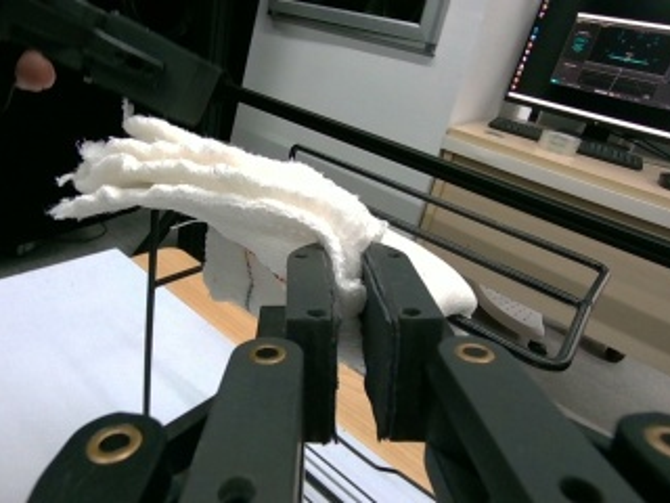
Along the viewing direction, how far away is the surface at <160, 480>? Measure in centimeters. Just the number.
5.0

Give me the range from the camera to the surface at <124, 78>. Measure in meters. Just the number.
0.154

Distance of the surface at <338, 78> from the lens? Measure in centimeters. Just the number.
149.0

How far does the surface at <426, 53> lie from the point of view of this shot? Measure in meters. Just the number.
1.310

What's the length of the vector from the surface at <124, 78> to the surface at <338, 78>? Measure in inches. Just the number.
56.3

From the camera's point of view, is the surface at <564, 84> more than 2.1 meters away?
nope

